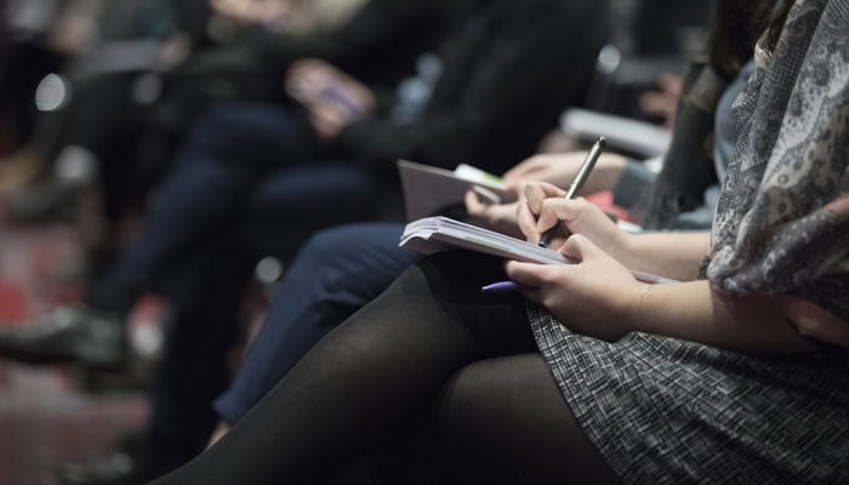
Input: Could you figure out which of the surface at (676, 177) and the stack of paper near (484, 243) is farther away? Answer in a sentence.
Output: The surface at (676, 177) sits farther back.
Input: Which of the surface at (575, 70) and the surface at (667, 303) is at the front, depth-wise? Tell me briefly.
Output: the surface at (667, 303)
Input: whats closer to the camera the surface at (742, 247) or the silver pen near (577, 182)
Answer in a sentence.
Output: The surface at (742, 247) is closer to the camera.
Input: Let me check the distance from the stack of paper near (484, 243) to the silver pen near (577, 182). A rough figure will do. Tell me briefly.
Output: Estimated: 0.2m.
